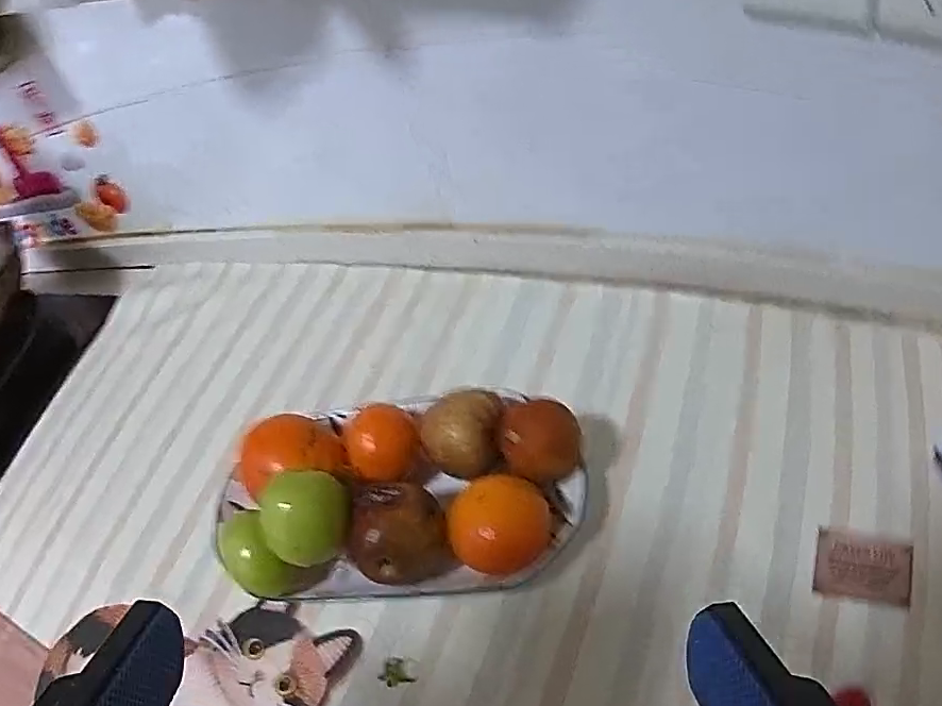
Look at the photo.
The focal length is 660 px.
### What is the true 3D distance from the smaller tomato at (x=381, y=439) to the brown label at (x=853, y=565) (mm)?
333 millimetres

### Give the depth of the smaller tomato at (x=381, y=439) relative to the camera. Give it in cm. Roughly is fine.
45 centimetres

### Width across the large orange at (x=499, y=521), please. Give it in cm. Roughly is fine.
6 centimetres

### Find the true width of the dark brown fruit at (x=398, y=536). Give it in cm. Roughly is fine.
6 centimetres

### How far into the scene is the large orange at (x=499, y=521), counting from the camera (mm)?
390 millimetres

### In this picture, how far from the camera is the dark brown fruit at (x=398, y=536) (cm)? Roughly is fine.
40 centimetres

